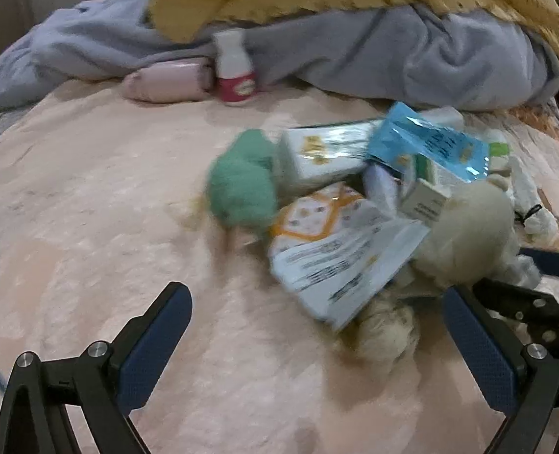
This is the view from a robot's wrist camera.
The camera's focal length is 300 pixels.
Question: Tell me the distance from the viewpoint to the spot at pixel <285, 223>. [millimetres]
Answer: 225 millimetres

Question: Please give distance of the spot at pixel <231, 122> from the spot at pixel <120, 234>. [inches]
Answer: 7.7 inches

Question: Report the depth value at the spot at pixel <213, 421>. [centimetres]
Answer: 15.6 centimetres

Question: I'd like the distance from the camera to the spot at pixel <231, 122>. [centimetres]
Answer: 36.2 centimetres

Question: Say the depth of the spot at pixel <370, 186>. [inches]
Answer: 9.0 inches

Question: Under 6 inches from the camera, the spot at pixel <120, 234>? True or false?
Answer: false

